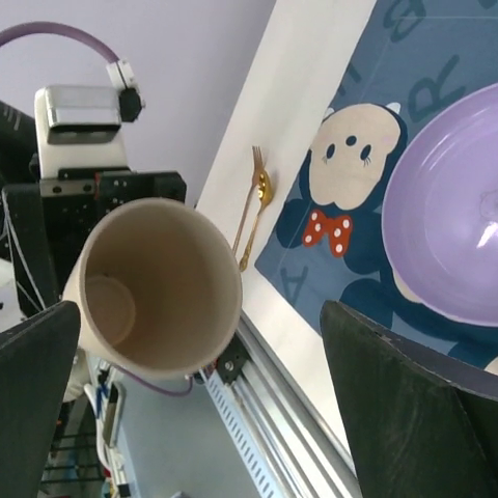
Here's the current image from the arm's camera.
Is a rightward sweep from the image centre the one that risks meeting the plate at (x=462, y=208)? Yes.
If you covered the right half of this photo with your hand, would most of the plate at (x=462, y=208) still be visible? No.
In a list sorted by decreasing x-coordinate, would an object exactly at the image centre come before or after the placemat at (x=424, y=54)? After.
